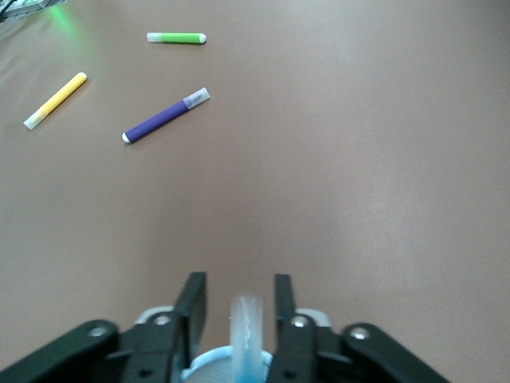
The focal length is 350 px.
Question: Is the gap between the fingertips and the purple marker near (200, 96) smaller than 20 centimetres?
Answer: No.

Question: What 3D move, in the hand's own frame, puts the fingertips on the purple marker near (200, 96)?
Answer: 7.6 centimetres left, 12.1 centimetres up, 33.6 centimetres forward.

